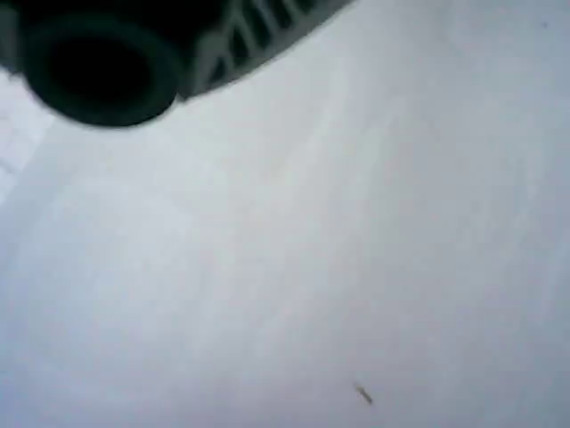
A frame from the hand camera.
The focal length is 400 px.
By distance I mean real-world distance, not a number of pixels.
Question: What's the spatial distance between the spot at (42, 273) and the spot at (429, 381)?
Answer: 27.1 centimetres

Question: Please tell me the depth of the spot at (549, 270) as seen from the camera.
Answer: 26.9 centimetres

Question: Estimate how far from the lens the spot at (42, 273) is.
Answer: 26.5 centimetres

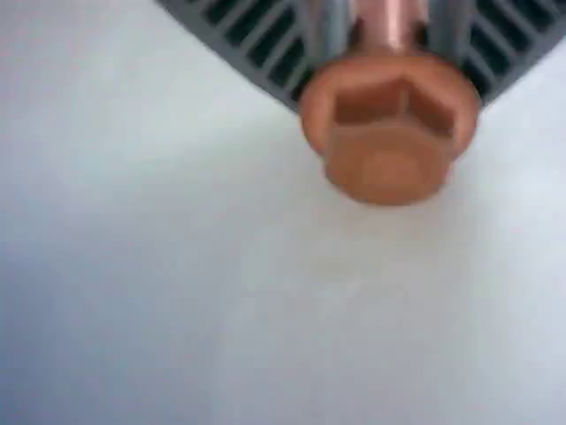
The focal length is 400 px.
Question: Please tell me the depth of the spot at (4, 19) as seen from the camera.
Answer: 13.2 centimetres

